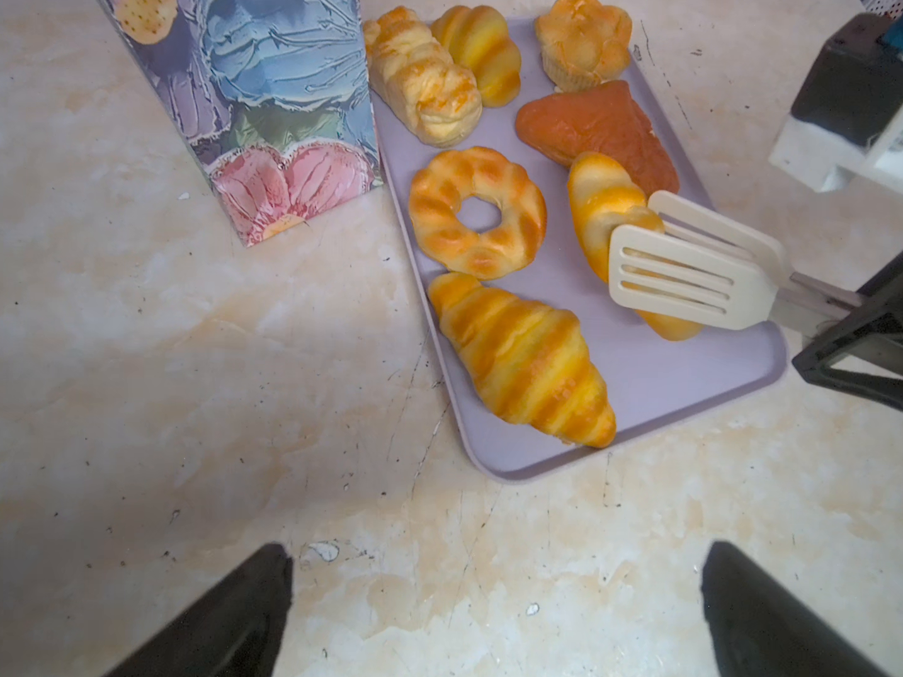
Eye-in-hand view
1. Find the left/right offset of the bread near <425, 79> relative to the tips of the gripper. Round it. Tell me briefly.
From here, 5 cm to the left.
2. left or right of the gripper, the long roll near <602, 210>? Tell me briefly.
Pretty sure it's right.
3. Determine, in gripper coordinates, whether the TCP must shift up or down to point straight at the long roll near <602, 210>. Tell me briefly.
Shift up.
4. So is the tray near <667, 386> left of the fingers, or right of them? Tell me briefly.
Hmm, right.
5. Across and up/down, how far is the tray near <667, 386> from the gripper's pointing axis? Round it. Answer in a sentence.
It's 13 cm to the right and 9 cm down in the gripper's frame.
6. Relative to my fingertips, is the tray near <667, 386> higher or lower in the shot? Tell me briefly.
The tray near <667, 386> is higher in the shot.
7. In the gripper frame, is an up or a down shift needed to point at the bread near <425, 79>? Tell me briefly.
It's up in the gripper's frame.
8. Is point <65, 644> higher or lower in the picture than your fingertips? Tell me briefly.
In the picture, point <65, 644> appears lower than the fingertips.
